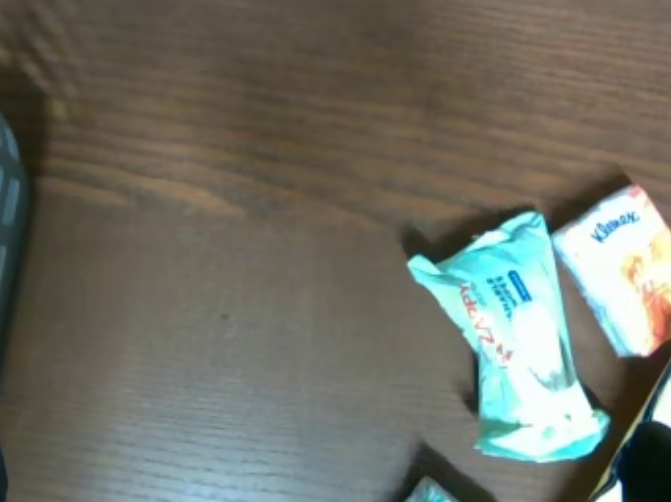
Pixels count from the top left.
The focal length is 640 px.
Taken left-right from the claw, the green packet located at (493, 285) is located 8.9 cm right.
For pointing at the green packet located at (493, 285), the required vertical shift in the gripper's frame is down.
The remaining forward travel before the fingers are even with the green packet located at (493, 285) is 19.5 cm.
